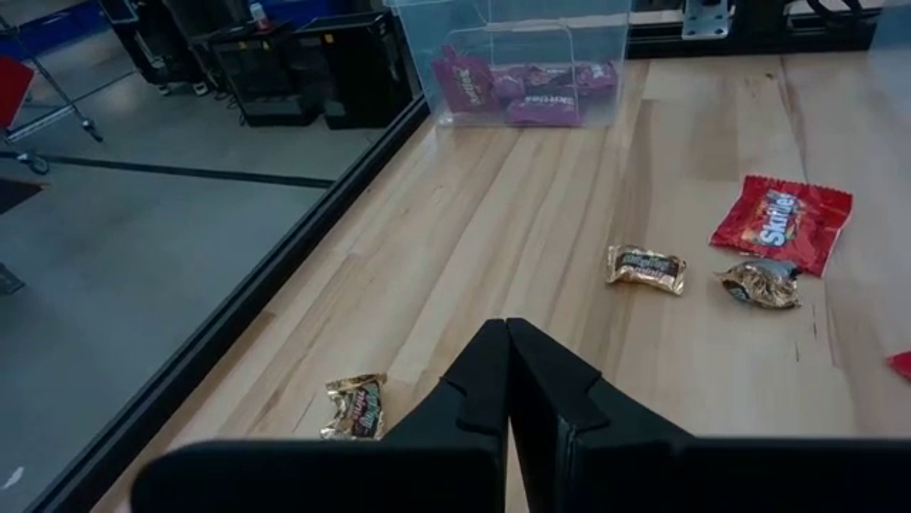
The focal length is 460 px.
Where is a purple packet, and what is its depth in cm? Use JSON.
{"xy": [543, 109], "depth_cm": 49.4}
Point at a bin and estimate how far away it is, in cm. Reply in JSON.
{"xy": [517, 57], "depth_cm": 46.5}
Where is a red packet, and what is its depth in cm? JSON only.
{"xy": [786, 220], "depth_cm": 32.4}
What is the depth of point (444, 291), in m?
0.350
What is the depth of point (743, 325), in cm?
28.1
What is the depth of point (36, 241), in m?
2.368
